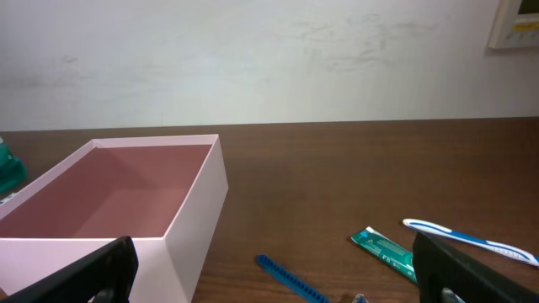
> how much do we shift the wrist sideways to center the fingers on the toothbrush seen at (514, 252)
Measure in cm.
24.9 right
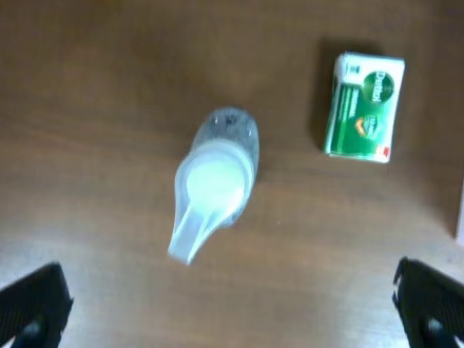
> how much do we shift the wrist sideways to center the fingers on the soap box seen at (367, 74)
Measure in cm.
11.2 right
